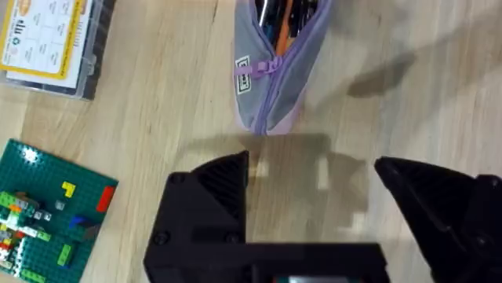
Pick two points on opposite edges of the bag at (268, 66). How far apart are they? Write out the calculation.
Physical size ≈ 8.5 cm
Opposite edges: (234, 65), (311, 68)
Size in the image = sqrt((311 - 234)^2 + (68 - 65)^2) = 77 px
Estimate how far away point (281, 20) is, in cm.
33.1
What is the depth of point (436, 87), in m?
0.35
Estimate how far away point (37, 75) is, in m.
0.35
